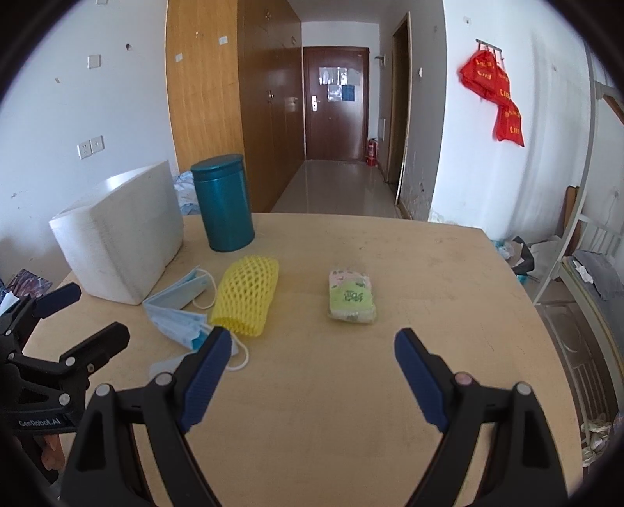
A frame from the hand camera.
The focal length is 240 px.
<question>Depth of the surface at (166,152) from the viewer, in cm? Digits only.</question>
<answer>136.2</answer>
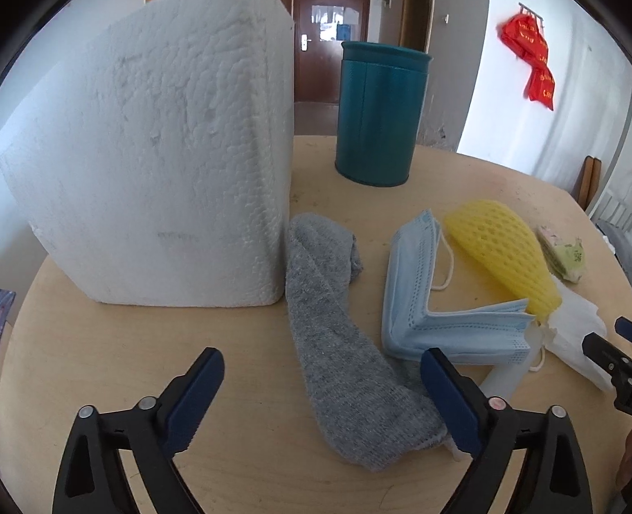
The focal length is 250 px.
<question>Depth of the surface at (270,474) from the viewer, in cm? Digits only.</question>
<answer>8.5</answer>
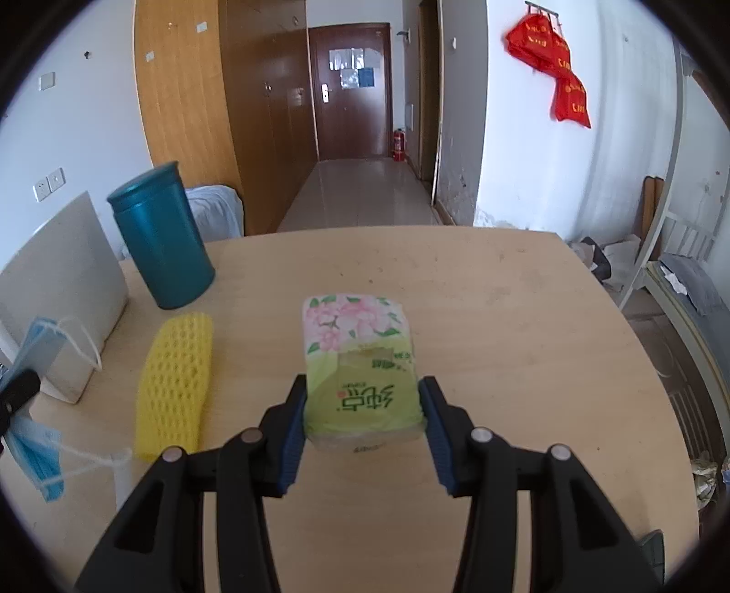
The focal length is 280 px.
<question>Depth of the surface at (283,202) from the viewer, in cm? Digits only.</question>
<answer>208.8</answer>
